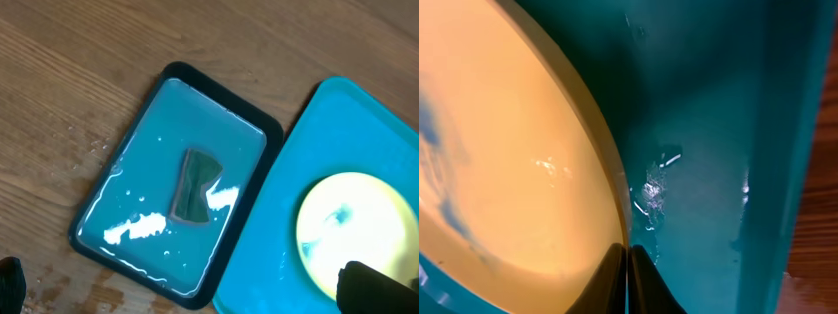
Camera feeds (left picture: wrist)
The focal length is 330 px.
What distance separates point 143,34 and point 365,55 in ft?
1.268

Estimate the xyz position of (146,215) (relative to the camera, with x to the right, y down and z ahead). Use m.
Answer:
(-0.081, 0.074, 0.408)

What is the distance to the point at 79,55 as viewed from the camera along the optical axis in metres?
0.424

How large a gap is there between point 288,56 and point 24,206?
1.450ft

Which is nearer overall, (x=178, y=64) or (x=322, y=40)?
(x=178, y=64)

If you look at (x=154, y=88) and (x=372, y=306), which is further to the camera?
(x=154, y=88)

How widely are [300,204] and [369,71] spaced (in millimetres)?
278

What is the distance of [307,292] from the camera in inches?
18.09

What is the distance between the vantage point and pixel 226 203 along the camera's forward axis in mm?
445

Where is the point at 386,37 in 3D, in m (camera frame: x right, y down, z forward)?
(0.318, -0.216, 0.613)

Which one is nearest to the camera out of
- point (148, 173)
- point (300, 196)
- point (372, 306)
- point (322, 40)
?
point (372, 306)

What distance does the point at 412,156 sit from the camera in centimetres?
57.0

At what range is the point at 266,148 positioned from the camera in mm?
479

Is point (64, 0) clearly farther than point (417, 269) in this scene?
No

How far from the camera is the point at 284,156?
490 mm

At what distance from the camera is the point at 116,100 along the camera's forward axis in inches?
16.86

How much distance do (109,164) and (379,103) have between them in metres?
0.439

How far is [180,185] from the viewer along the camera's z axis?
428 millimetres

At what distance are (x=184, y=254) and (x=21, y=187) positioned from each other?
0.709 ft

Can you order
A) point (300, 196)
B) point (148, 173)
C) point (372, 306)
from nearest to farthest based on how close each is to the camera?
1. point (372, 306)
2. point (148, 173)
3. point (300, 196)

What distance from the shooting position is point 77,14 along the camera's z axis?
43.5 centimetres

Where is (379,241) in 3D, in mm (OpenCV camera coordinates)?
(255, 128, 509)

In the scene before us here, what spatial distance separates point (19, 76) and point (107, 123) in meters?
0.124
